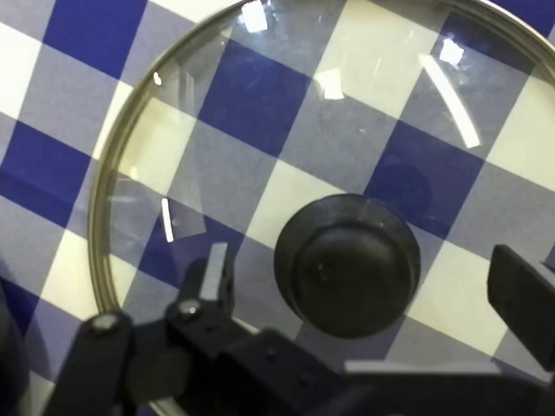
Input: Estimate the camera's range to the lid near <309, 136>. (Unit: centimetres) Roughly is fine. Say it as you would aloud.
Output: twenty-two centimetres
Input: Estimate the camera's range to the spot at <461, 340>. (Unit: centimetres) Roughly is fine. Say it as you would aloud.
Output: twenty-three centimetres
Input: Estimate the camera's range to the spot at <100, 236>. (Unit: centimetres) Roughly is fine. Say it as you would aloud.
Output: twenty-three centimetres
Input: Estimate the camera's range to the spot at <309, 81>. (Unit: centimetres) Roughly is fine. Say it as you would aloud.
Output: twenty-two centimetres
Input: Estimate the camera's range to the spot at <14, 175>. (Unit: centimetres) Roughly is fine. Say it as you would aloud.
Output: twenty-four centimetres
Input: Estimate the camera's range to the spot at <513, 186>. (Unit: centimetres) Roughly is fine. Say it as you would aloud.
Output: twenty-two centimetres
